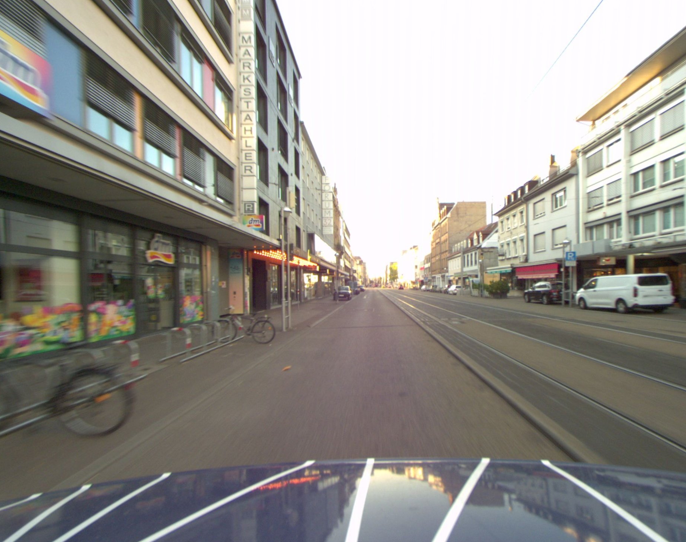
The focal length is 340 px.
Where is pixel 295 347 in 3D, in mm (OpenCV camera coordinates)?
(-1298, 2169, 9637)

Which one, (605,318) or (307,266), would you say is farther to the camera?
(307,266)

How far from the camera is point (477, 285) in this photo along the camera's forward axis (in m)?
42.2

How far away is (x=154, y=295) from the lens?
10.9 meters

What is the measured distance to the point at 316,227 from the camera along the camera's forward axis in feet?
129

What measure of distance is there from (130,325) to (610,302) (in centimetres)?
2078

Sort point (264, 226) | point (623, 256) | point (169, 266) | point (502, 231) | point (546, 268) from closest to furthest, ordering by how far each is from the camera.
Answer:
1. point (169, 266)
2. point (264, 226)
3. point (623, 256)
4. point (546, 268)
5. point (502, 231)

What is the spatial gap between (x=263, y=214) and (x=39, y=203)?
47.7 ft

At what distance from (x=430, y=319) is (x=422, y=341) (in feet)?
18.5

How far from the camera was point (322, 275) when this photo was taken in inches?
1702

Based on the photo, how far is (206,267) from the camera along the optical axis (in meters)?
13.6

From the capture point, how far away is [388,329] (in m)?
12.6

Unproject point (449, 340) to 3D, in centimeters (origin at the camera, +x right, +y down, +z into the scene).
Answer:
(297, 194, 907)

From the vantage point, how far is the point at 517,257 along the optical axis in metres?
37.3

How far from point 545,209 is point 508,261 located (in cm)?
984

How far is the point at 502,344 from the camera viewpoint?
331 inches

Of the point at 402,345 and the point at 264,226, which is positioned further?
the point at 264,226

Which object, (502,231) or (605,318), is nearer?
(605,318)

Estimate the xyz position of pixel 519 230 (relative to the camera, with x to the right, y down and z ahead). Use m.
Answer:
(19.95, -4.48, 36.92)

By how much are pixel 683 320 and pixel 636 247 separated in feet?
29.8

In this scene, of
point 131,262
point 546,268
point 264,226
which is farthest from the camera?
point 546,268

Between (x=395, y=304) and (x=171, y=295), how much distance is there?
17343 millimetres

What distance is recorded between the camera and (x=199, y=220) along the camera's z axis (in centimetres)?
1011
